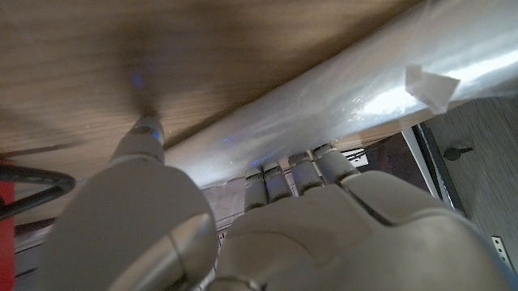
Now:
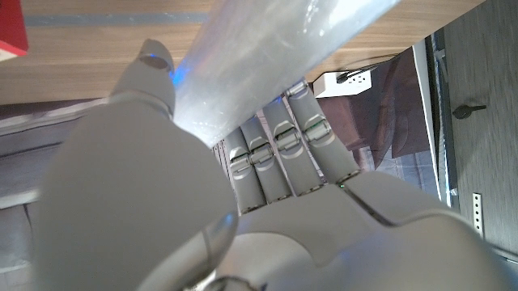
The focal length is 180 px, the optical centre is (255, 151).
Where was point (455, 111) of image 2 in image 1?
[445, 154]
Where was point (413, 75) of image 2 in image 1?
[403, 144]
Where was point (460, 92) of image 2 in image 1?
[443, 136]
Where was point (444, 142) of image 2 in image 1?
[444, 183]
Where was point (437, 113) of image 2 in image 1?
[428, 156]
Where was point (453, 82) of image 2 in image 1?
[434, 127]
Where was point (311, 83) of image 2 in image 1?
hidden
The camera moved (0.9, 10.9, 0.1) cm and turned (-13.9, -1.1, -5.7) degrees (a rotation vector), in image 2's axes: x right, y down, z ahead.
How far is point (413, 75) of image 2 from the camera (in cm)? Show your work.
Same point in image 1: (403, 144)
Lens distortion: small, but non-square pixels can throw off triangulation
Depth ≈ 57.7 cm
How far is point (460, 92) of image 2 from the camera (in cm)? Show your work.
Same point in image 1: (443, 136)
Lens distortion: small, but non-square pixels can throw off triangulation
Depth ≈ 134.3 cm
